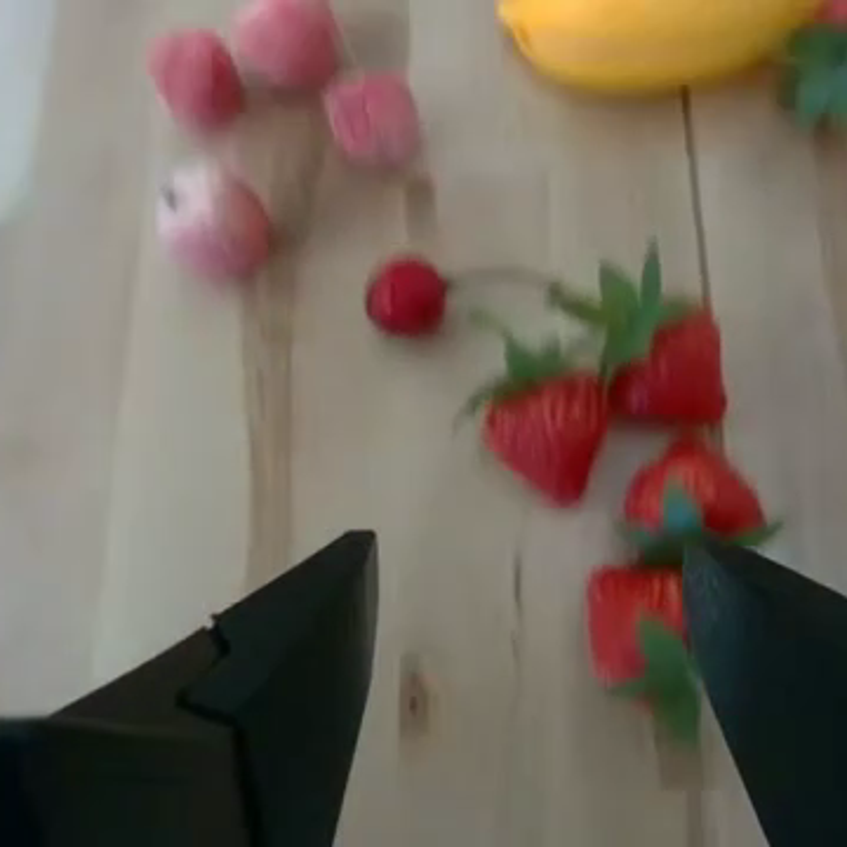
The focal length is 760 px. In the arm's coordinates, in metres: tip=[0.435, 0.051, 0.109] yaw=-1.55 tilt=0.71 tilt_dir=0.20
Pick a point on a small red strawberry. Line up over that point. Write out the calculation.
Small red strawberry: pixel (636, 615)
Spot straight below the gripper: (560, 629)
Error right in the image ≈ 0.018 m
Error up in the image ≈ 0.000 m
Image right, in the arm's axes = (cos(yaw), sin(yaw)) = (cos(-1.55), sin(-1.55)) = (0.021, -1.000)
Image up, in the arm's axes = (-sin(yaw), cos(yaw)) = (1.000, 0.021)
Move = error right × image right + error up × image up = 0.018 × (0.021, -1.000) + 0.000 × (1.000, 0.021) = (0.000, -0.018) m
New position = tip + move = (0.435, 0.051) + (0.000, -0.018) = (0.435, 0.033) m
Distance to move = √(0.000² + (-0.018)²) = 0.018 m
Lined up before the move (within 0.02 m)? 0.018 < 0.02, so yes
